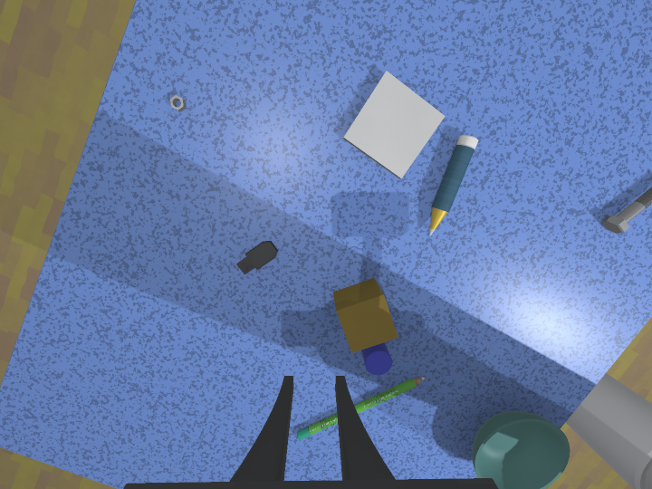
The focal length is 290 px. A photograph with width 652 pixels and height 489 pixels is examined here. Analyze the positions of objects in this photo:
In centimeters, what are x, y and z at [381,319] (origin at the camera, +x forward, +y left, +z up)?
(23.6, -4.5, -6.0)

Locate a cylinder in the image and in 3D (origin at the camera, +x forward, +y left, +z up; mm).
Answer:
(377,359), at (262, -46, -102)

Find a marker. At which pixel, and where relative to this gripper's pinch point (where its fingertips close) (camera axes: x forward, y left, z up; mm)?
(452, 178), offset (94, -109, 122)

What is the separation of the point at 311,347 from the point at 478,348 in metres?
0.165

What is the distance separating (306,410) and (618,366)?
166.7 cm

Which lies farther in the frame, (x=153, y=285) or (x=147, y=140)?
(x=153, y=285)

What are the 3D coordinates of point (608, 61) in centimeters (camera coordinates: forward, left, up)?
(23.6, -22.8, 14.8)

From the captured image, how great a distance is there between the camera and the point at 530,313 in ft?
0.930

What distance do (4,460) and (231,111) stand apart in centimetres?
200.0

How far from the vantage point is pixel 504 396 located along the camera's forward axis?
0.303 m

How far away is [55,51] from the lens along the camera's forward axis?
0.948 m

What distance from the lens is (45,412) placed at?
0.290m

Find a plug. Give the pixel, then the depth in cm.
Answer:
(258, 256), 25.4 cm

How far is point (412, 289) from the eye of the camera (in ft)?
0.899

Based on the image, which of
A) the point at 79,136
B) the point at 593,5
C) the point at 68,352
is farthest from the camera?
the point at 79,136

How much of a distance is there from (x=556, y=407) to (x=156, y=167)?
0.456 m

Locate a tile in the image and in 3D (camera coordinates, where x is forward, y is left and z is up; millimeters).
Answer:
(393, 126), at (235, -54, 95)

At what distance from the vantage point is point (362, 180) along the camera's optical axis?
0.823 ft

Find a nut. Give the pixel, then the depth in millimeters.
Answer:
(174, 101), 230 millimeters

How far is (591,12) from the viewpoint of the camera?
0.228 m

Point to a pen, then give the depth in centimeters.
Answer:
(360, 407), 29.2 centimeters

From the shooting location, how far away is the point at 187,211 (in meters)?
0.252

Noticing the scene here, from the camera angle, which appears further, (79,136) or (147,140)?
(79,136)
